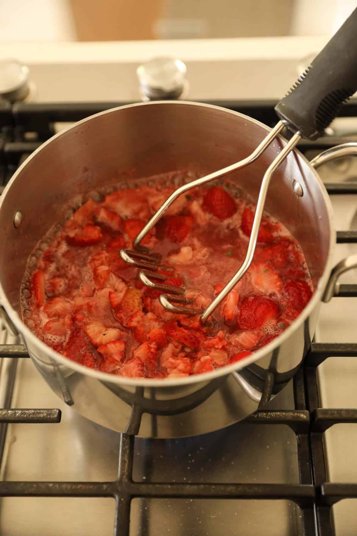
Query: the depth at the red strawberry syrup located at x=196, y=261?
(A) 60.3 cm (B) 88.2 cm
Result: A
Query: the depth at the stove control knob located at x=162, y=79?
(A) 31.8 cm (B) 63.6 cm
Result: B
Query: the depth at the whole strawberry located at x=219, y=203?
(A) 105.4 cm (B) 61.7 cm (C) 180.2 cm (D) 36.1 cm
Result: B
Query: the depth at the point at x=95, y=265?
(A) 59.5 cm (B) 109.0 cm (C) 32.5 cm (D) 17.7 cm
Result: A
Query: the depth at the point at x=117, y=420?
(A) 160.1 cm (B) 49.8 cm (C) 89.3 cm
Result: B
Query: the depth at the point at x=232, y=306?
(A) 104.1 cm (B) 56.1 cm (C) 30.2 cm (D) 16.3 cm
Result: B
